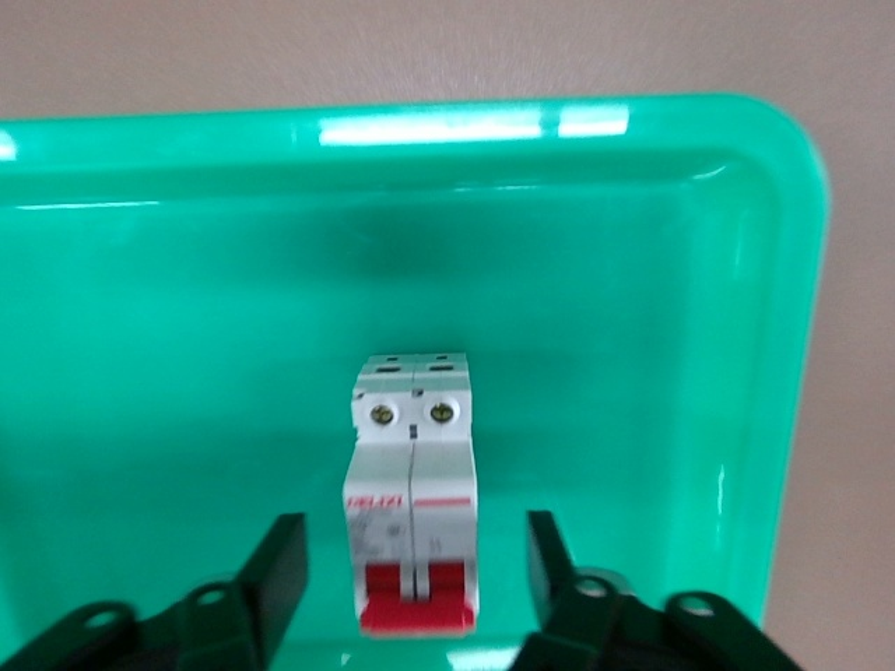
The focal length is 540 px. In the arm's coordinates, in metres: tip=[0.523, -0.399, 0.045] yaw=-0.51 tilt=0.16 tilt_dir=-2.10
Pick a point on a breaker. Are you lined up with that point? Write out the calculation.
Breaker: at (409, 495)
Where the gripper would land: (414, 534)
Gap right in the image ≈ -0.001 m
Gap up in the image ≈ 0.021 m
Image right, in the arm's axes = (cos(yaw), sin(yaw)) = (cos(-0.51), sin(-0.51)) = (0.873, -0.488)
Image up, in the arm's axes = (-sin(yaw), cos(yaw)) = (0.488, 0.873)
Move = gap right × image right + gap up × image up = -0.001 × (0.873, -0.488) + 0.021 × (0.488, 0.873) = (0.009, 0.019) m
Target = tip + move = (0.523, -0.399) + (0.009, 0.019) = (0.532, -0.380) m
Distance to move = √(0.009² + 0.019²) = 0.021 m
Lined up (within 0.02 m)? 0.021 ≥ 0.02, so no
